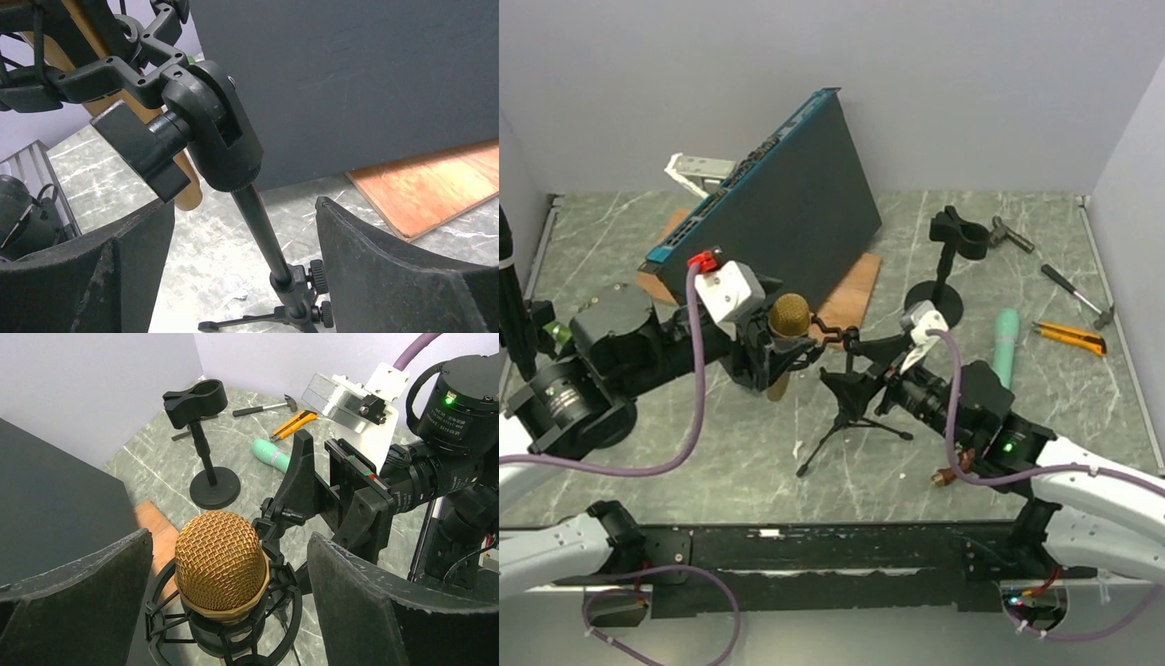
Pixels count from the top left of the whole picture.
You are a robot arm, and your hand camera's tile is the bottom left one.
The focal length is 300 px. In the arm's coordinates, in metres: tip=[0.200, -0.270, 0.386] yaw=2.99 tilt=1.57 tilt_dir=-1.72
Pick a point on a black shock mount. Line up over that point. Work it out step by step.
Black shock mount: at (226, 628)
Where the gripper would land: (229, 536)
Error right in the picture ≈ -0.007 m
Error up in the picture ≈ -0.033 m
Picture right, in the arm's axes = (cos(yaw), sin(yaw)) = (cos(2.99), sin(2.99)) = (-0.989, 0.151)
Picture up, in the arm's axes = (-sin(yaw), cos(yaw)) = (-0.151, -0.989)
Move = error right × picture right + error up × picture up = -0.007 × (-0.989, 0.151) + (-0.033) × (-0.151, -0.989) = (0.012, 0.032) m
Target = tip + move = (0.200, -0.270) + (0.012, 0.032) = (0.212, -0.238) m
Length of the move = √(0.012² + 0.032²) = 0.034 m
Lined up to begin with (within 0.02 m)? 0.034 ≥ 0.02, so no
